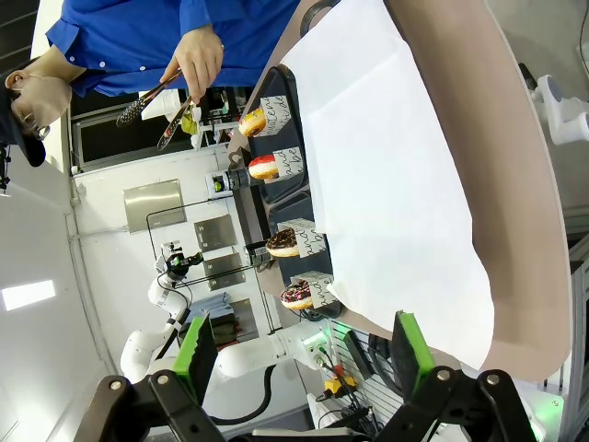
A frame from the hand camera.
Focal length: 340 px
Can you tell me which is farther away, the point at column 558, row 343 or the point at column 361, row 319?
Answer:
The point at column 361, row 319.
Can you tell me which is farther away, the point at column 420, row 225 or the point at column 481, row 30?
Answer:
The point at column 420, row 225.
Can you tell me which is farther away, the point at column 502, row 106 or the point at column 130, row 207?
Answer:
The point at column 130, row 207.
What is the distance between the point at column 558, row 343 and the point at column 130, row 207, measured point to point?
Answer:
Around 3155 mm.
